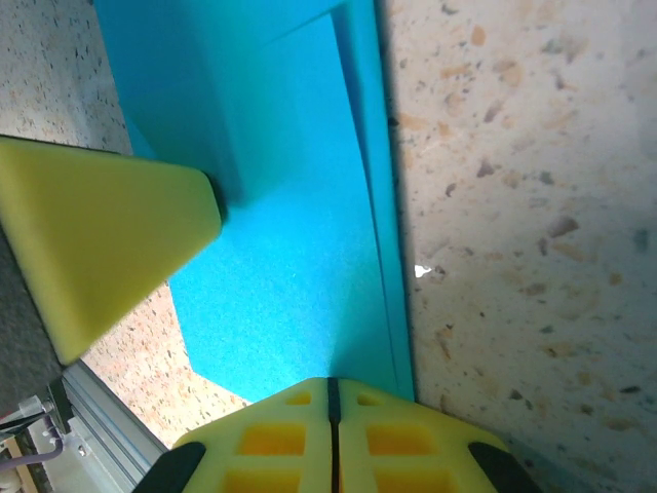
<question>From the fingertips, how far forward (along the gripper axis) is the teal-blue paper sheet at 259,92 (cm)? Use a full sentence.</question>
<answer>Moving straight along its axis, the tool tip reaches the level of the teal-blue paper sheet at 259,92 after 1.6 cm.</answer>
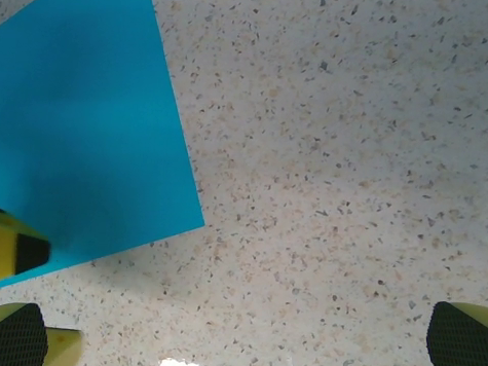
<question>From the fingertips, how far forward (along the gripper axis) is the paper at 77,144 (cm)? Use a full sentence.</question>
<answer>Moving straight along its axis, the tool tip reaches the level of the paper at 77,144 after 16.9 cm.</answer>
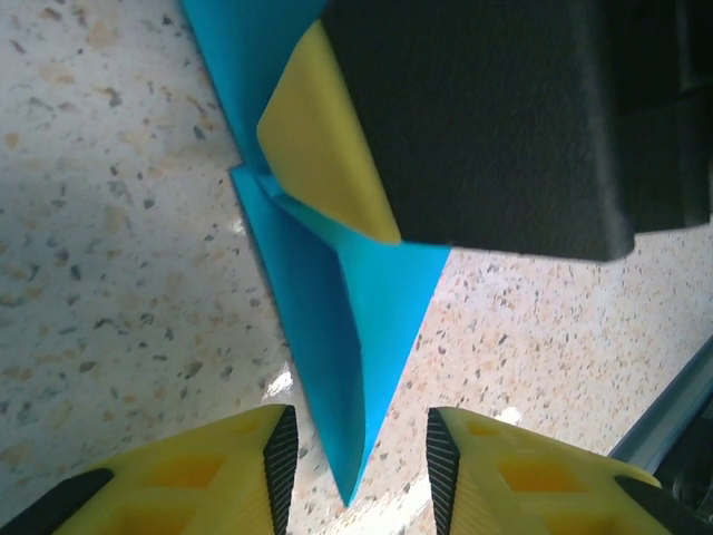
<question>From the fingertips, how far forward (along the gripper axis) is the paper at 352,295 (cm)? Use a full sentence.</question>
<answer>Moving straight along its axis, the tool tip reaches the level of the paper at 352,295 after 3.6 cm.</answer>
